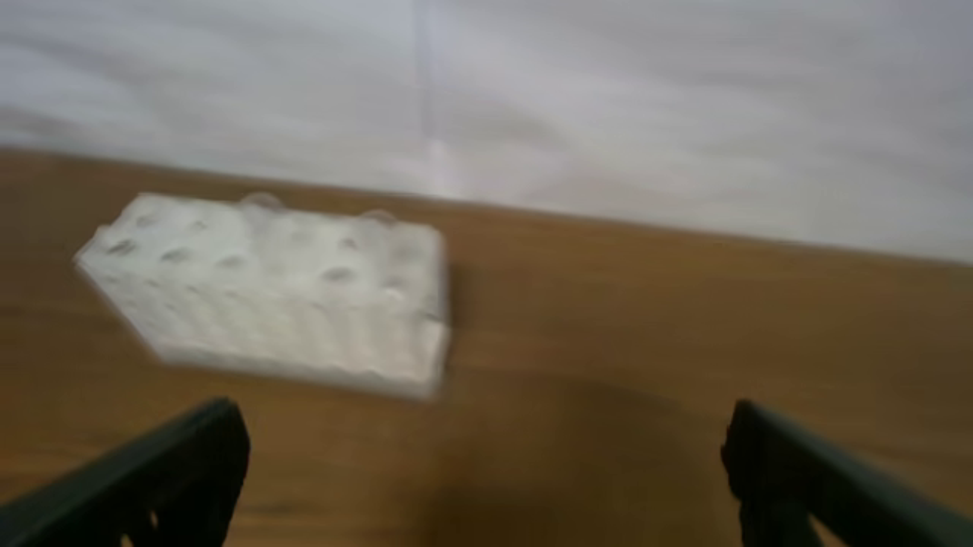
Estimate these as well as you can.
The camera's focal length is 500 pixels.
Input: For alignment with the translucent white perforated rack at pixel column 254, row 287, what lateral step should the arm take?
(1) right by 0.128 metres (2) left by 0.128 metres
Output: 2
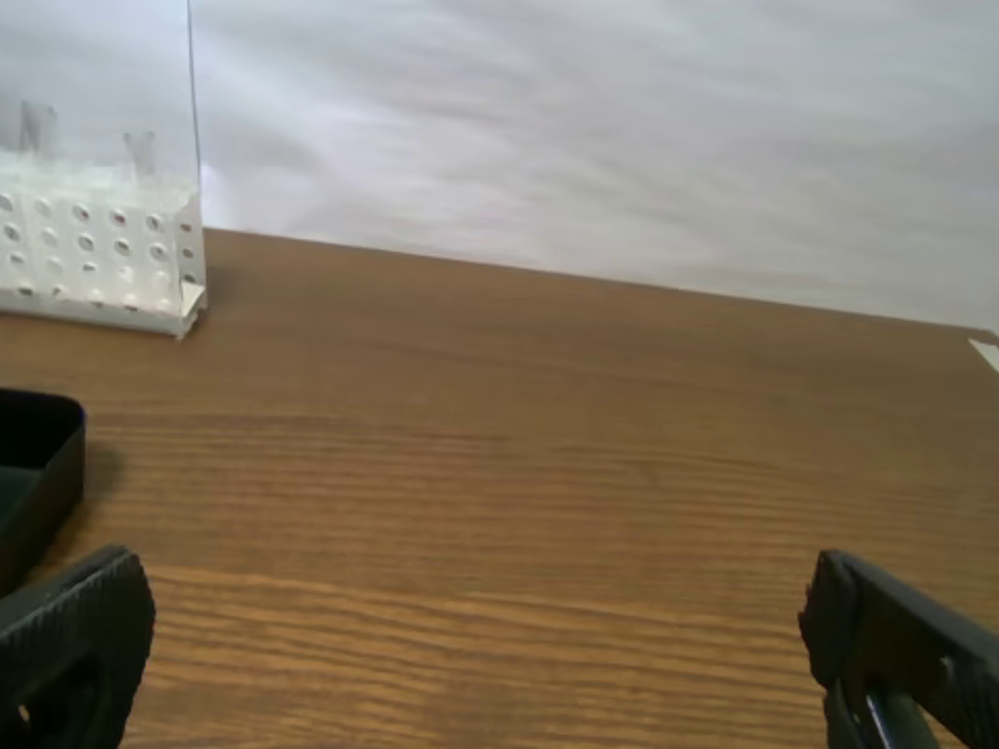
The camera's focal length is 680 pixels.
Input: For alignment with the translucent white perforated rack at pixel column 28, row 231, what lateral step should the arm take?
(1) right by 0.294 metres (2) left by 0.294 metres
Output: 2
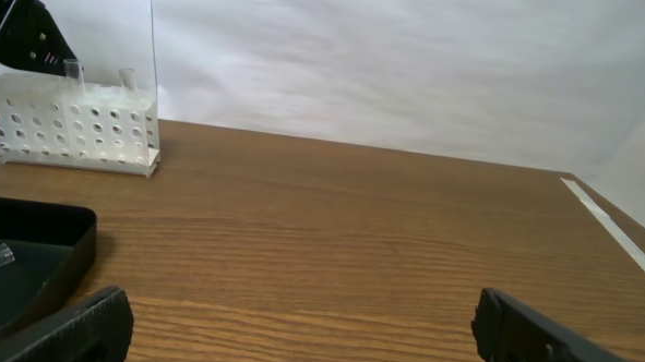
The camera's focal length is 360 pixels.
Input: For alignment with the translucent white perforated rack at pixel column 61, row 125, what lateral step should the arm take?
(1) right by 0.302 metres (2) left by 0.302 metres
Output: 2
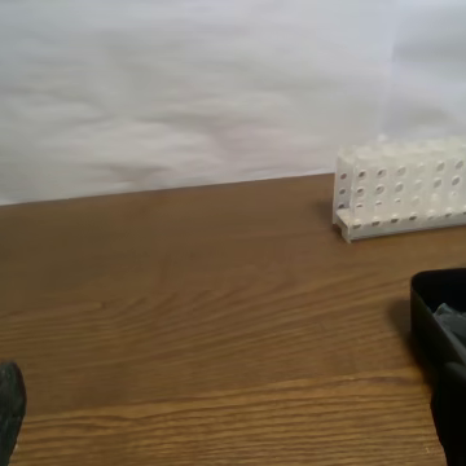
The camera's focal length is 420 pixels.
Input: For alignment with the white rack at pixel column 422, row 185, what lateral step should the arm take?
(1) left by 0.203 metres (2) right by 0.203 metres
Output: 2
